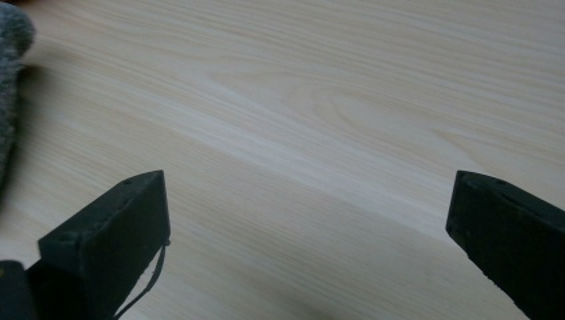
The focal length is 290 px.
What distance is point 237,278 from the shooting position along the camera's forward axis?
14.0 centimetres

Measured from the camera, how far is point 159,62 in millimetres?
221

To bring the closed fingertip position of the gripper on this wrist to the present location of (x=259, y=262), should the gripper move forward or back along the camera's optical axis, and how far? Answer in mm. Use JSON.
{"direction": "forward", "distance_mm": 31}

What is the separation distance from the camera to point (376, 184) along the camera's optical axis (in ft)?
0.542

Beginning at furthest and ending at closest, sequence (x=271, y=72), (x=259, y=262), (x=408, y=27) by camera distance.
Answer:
(x=408, y=27)
(x=271, y=72)
(x=259, y=262)

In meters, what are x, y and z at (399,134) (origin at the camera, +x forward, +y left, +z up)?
(0.184, -0.074, 0.016)

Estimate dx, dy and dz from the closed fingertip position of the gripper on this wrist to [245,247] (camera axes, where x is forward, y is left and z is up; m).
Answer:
(0.035, 0.027, -0.038)

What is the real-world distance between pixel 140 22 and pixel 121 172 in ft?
0.491

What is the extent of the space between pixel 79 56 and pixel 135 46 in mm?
43

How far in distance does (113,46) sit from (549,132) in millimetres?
318

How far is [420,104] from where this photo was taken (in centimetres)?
19.6

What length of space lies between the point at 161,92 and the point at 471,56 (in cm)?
23.3

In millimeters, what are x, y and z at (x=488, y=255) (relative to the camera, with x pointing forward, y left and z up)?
(74, -53, -25)

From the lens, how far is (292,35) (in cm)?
23.6

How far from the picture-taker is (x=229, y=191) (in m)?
0.164

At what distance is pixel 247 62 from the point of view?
22.0 centimetres

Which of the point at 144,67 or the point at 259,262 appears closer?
the point at 259,262

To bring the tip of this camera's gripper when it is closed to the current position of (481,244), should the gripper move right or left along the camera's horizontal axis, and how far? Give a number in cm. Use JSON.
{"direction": "right", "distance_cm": 4.4}

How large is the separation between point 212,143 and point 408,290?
0.439 feet

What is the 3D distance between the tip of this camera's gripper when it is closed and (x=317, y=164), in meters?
0.062

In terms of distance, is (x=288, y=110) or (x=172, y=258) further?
(x=288, y=110)

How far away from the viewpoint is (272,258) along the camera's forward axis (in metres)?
0.144

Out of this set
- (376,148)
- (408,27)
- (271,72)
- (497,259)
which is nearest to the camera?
(497,259)

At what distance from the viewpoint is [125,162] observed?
175mm

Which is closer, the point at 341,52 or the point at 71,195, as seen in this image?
the point at 71,195

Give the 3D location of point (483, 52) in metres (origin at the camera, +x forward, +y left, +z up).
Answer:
(0.222, -0.156, 0.083)

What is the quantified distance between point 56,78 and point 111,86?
1.76 inches
